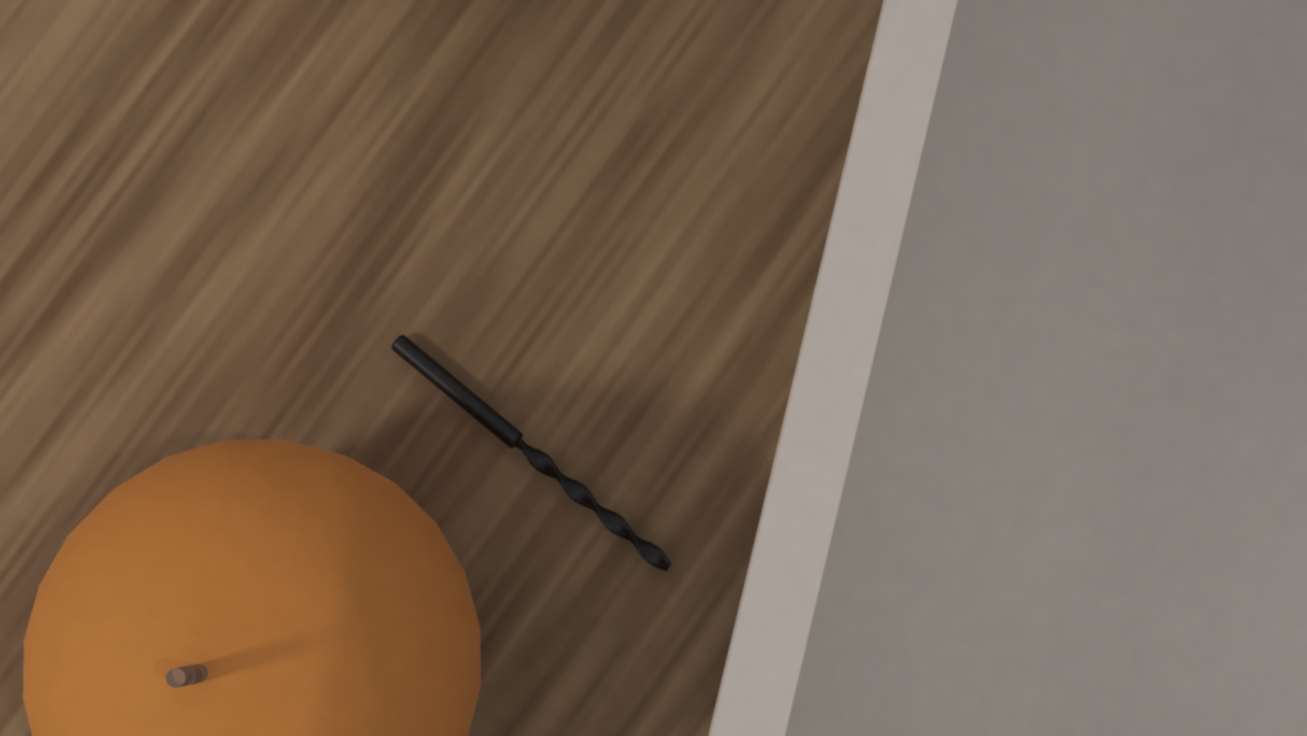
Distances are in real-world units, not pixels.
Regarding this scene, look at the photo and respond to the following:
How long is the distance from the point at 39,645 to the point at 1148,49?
195mm

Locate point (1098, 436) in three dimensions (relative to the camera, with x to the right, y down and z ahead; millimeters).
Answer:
(71, 11, 305)

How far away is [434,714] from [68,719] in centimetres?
4.9

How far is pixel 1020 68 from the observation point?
12.26 inches

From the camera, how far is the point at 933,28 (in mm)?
143

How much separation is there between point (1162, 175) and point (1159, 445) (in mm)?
44

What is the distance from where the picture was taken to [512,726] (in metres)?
0.307

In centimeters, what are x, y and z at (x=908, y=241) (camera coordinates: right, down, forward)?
(4.2, -2.1, 30.9)

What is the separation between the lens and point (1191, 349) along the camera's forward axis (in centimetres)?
30.5

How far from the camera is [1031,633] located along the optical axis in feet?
0.990

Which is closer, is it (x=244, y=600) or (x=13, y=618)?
(x=244, y=600)

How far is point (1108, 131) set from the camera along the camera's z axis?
0.310 m

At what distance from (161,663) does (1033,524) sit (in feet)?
0.450

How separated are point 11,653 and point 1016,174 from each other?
18.2 cm

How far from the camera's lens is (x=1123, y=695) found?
0.300 meters

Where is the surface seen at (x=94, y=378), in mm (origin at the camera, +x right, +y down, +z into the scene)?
(-93, 2, 317)

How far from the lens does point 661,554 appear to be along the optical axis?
1.006 feet

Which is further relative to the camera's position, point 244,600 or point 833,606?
point 833,606

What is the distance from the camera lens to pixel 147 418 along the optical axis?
315 millimetres

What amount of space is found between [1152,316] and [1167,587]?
0.044 m

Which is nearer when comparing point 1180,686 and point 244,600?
point 244,600
